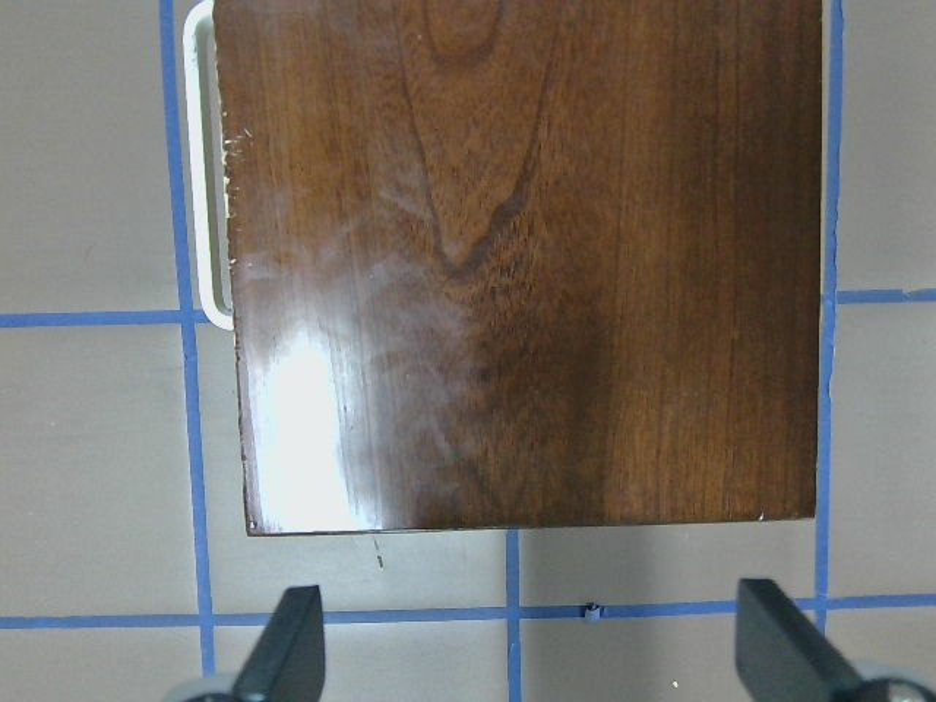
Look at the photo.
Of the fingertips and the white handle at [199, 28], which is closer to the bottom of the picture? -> the fingertips
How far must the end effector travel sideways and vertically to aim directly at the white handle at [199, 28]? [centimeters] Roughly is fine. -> left 17 cm, then up 21 cm
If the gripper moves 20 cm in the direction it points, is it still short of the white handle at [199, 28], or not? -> yep
